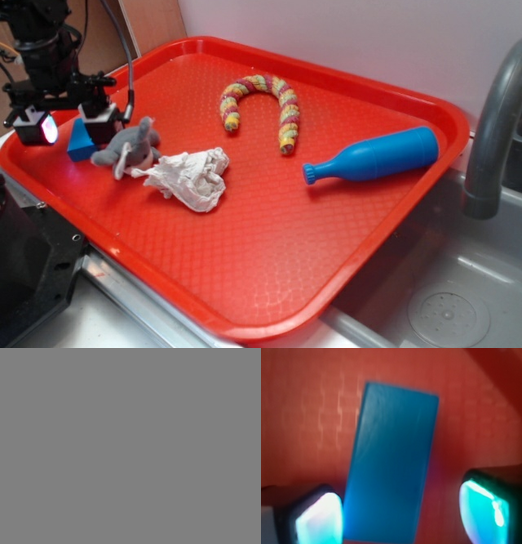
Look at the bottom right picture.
| width (the block at pixel (392, 464)) | 0.038 meters |
| the block at pixel (392, 464) end-to-end length | 0.079 meters |
